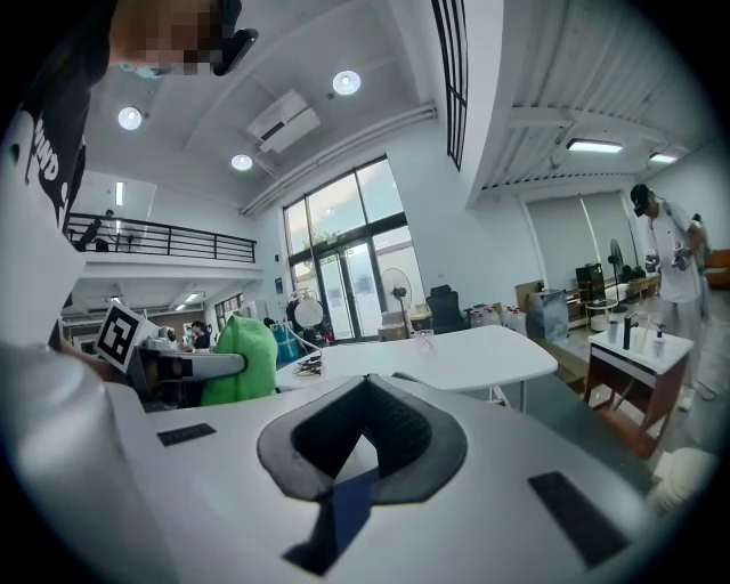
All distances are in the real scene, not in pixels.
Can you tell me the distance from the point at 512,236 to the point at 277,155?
617.4 centimetres

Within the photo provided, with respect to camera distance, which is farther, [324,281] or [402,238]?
[324,281]

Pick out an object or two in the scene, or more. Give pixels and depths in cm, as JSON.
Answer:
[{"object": "cloth", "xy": [257, 359], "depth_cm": 19.1}]

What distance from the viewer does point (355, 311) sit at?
408.5cm

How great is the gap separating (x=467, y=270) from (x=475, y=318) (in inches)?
39.84

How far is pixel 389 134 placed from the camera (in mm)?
3282

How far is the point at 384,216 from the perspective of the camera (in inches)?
147.76

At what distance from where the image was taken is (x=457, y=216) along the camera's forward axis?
295.1cm

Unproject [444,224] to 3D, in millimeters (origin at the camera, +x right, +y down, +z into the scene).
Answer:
(1512, -1313, 3070)

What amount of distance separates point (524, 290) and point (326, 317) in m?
4.289

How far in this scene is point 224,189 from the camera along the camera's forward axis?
3904 millimetres

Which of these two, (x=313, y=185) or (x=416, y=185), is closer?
(x=416, y=185)

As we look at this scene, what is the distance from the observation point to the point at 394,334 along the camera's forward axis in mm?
2895

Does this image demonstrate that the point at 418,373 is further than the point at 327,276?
No

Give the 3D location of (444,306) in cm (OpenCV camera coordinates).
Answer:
(121.5, 22.8, 255.9)

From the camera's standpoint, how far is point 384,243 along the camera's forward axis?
3.813 metres

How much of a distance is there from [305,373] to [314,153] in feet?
16.774

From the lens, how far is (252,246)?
4989 millimetres
